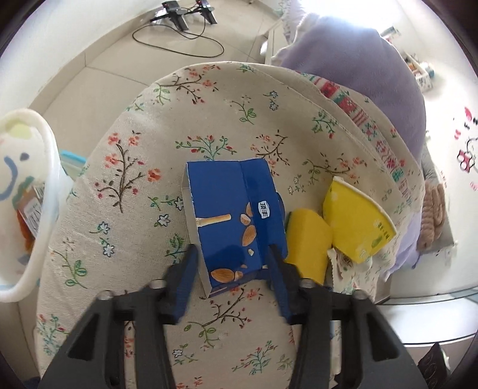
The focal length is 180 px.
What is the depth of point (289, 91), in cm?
15.7
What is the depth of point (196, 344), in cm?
11.2
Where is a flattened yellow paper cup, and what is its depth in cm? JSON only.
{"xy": [355, 221], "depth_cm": 16.7}
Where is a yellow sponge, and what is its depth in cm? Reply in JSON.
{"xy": [308, 242], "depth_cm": 15.7}
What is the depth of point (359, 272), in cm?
27.4
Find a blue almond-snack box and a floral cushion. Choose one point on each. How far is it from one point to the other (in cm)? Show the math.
Blue almond-snack box: pixel (230, 218), depth ≈ 11.8 cm
Floral cushion: pixel (143, 126), depth ≈ 12.5 cm
Difference across the image ≈ 9.9 cm
Depth difference = 12.5 - 11.8 = 0.7 cm
Straight-line distance = sqrt(difference across the image^2 + depth difference^2) = sqrt(9.9^2 + 0.7^2) = 9.9 cm
